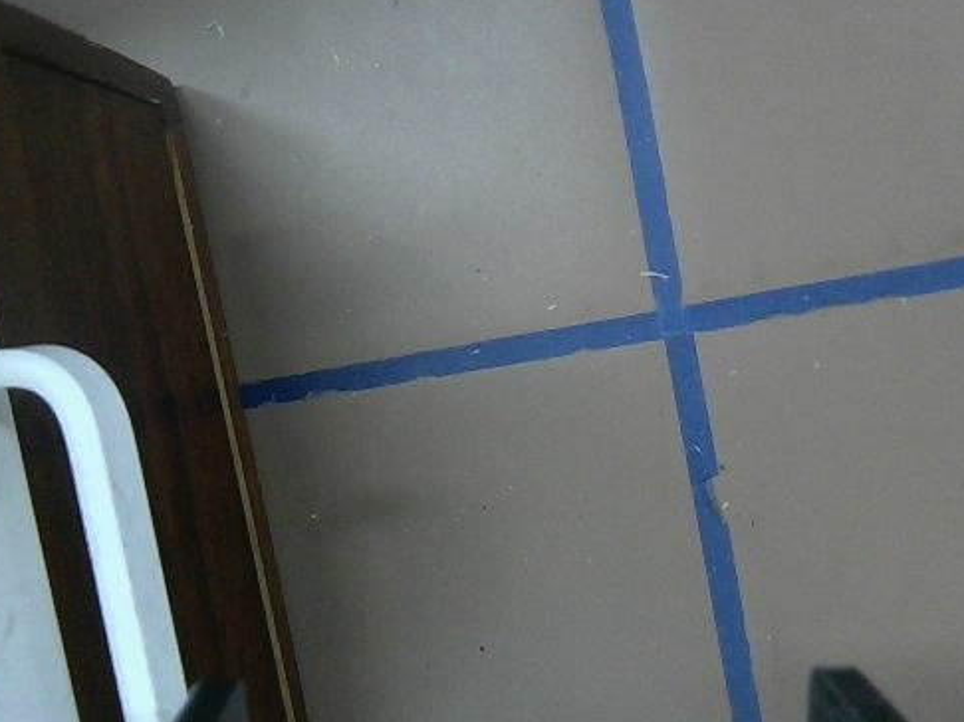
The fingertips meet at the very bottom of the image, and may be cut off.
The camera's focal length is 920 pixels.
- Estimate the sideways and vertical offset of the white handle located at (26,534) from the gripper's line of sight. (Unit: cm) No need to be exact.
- left: 10 cm and up: 2 cm
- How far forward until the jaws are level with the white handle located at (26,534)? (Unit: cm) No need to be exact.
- 4 cm
